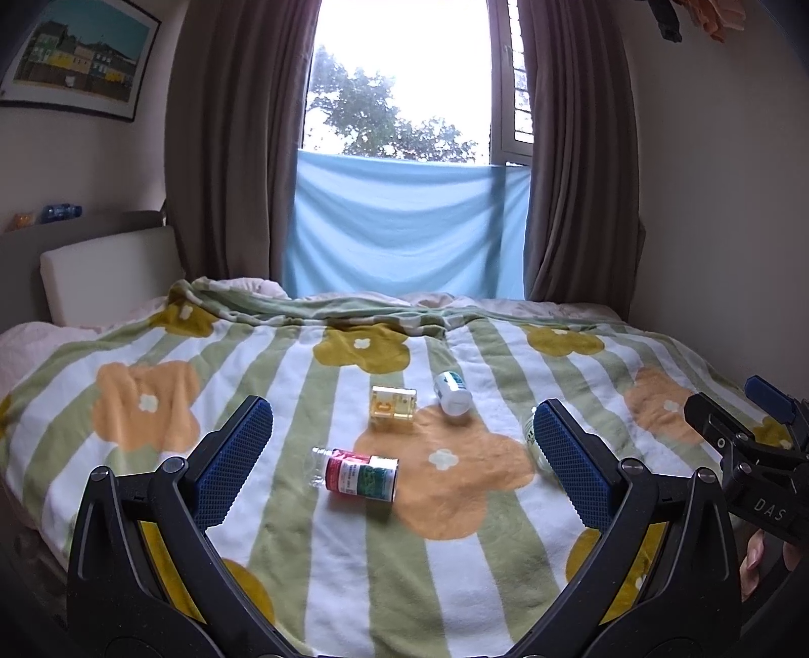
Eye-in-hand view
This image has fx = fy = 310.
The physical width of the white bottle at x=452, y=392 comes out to 6 centimetres.
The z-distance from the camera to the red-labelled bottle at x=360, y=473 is 33 centimetres.
